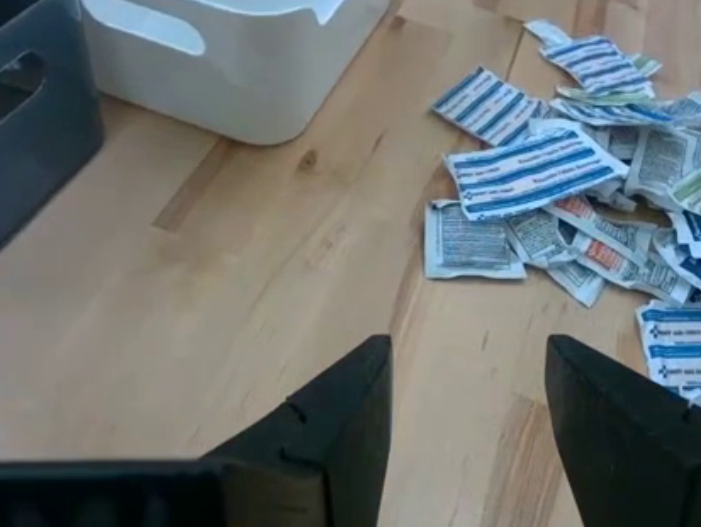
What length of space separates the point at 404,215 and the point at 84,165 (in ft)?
0.48

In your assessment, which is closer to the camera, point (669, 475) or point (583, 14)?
point (669, 475)

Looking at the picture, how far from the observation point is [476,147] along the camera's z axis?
0.30 m

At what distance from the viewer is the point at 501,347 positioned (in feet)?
0.74

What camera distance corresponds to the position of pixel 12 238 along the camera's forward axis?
23.9 cm

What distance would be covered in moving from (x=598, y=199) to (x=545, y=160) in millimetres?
34

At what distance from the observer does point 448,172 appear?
287mm

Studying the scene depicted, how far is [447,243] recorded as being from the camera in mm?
252

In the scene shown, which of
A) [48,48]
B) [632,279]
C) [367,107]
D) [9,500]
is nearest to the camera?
[9,500]

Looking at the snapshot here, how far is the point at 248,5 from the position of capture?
358mm

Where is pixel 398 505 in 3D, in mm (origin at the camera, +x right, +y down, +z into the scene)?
(17, 83, 188)

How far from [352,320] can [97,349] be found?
0.10 metres

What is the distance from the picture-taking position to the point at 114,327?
8.66 inches

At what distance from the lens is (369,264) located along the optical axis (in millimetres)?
247

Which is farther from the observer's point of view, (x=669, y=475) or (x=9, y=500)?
(x=669, y=475)

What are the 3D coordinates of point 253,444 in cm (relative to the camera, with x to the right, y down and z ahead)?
(-1.1, 2.1, 6.5)

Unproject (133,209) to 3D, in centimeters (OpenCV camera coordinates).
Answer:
(-9.4, -2.4, 25.4)

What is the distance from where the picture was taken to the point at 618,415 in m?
0.07

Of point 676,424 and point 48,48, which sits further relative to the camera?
point 48,48

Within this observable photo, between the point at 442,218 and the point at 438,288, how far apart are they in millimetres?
37

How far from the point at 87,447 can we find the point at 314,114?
0.614 feet

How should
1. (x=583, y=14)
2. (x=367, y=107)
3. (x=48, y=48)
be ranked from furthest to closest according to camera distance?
(x=583, y=14), (x=367, y=107), (x=48, y=48)

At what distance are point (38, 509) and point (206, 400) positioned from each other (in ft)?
0.57
